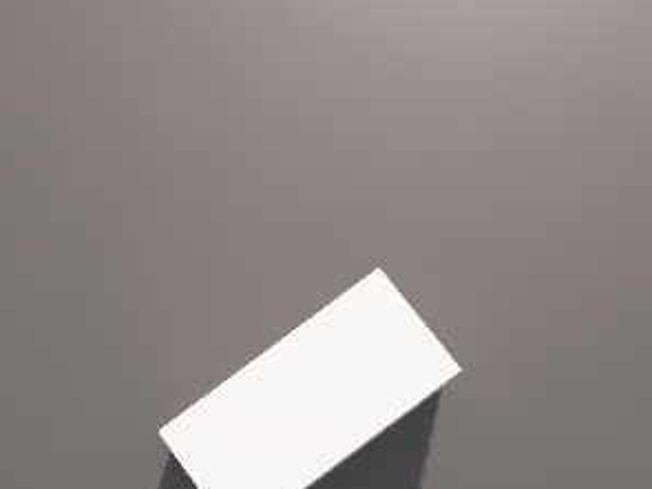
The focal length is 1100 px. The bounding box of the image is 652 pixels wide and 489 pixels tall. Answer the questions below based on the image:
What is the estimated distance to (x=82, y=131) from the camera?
0.467 m

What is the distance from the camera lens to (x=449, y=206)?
0.463 meters

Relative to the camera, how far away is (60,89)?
0.471 m

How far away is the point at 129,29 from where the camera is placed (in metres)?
0.479

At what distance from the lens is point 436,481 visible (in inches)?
17.15

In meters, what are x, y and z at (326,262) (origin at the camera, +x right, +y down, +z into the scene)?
(-0.001, 0.007, 0.456)

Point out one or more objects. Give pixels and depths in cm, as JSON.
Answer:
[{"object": "block", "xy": [308, 403], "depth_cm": 39.1}]

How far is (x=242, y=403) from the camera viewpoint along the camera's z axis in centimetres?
39.0

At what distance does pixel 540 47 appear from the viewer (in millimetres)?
481

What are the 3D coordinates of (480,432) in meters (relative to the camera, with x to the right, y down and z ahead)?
(0.059, 0.073, 0.441)

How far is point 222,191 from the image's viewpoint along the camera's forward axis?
1.516ft
